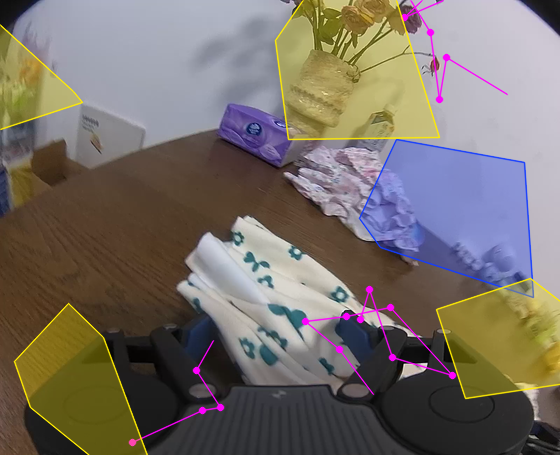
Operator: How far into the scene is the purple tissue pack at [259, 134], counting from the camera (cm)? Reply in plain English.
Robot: Around 40.7 cm.
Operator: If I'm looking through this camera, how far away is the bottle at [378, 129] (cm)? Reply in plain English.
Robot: 50.0 cm, roughly.
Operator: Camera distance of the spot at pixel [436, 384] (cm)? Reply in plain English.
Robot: I'd estimate 5.4 cm.
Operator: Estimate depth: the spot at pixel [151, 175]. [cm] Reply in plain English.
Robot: Depth: 26.3 cm.
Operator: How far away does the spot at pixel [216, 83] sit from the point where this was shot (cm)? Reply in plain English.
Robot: 59.9 cm, roughly.
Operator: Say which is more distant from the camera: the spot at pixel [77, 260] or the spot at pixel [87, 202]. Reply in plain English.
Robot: That's the spot at pixel [87, 202].
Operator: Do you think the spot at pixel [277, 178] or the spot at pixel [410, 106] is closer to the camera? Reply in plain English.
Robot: The spot at pixel [277, 178], it seems.
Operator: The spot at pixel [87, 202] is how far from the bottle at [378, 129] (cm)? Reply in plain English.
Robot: Roughly 55.2 cm.
